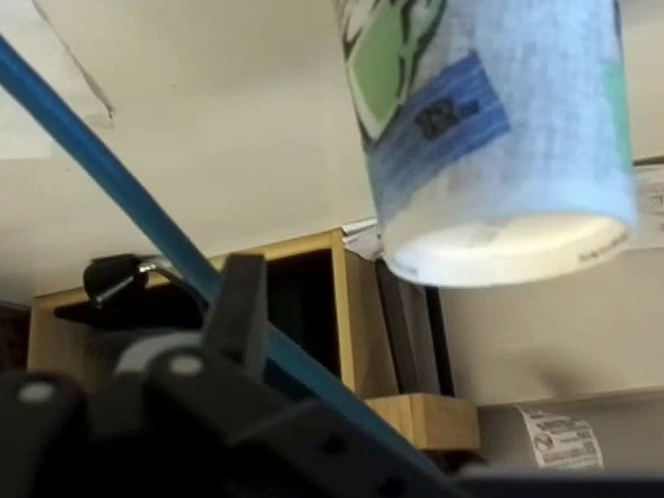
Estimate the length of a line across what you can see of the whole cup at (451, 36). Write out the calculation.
Actual size ≈ 7.3 cm
Edges: (341, 42), (620, 27)
Size in the image = √((620 − 341)² + (42 − 27)²) = 279 px
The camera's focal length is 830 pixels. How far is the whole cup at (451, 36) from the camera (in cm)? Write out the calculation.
Depth = focal length × actual size ÷ size in the image = 830 × 7.3 ÷ 279 = 21.7 cm
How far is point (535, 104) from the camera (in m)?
0.197
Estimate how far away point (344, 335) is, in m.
0.510
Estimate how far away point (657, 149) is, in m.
0.439
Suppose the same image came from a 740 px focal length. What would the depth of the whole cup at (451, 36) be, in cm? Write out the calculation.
Depth = focal length × actual size ÷ size in the image = 740 × 7.3 ÷ 279 = 19.4 cm
